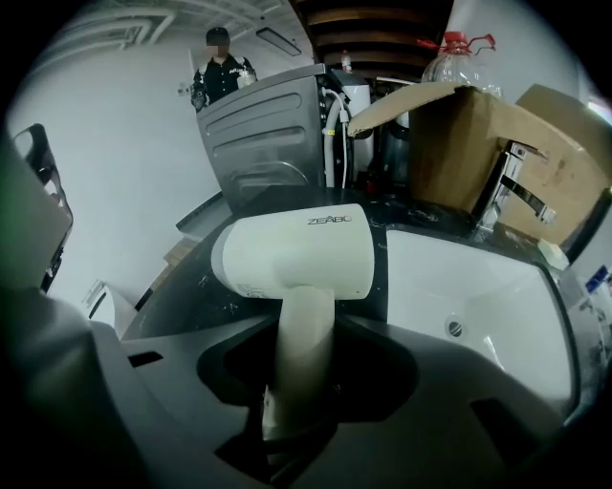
For the spot at pixel (229,130) and the spot at pixel (329,139), which is farther from the camera?
=> spot at pixel (229,130)
What's the depth of the spot at pixel (175,236) in this frame in mm? A rough figure will do. Number only.
=> 1486
For this image, determine the depth of the spot at pixel (319,162). Measure in mm. A rough figure will do. Number only.
=> 414
Say the depth of the spot at pixel (246,177). Measure in mm. A rough figure will do. Number only.
=> 551
Tell me: the spot at pixel (301,149) or the spot at pixel (231,160), which is nearer the camera?
=> spot at pixel (301,149)
What distance is there between the spot at pixel (319,162) and the spot at pixel (175,236) in mm? A rough figure will do. Number only.
=> 2046
In the actual world, the spot at pixel (301,149) is how far from the spot at pixel (329,139) in mm? A rough figure will do. Number only.
=> 90
